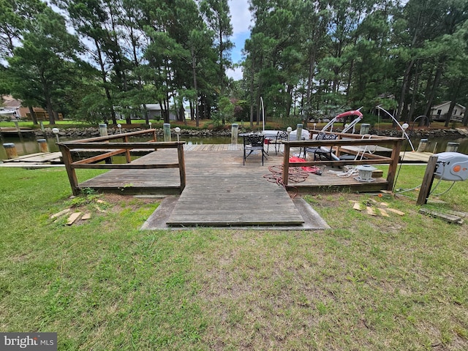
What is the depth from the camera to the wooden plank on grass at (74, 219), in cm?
272.3
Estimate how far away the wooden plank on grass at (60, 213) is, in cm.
284.8
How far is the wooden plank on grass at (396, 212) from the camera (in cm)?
287.5
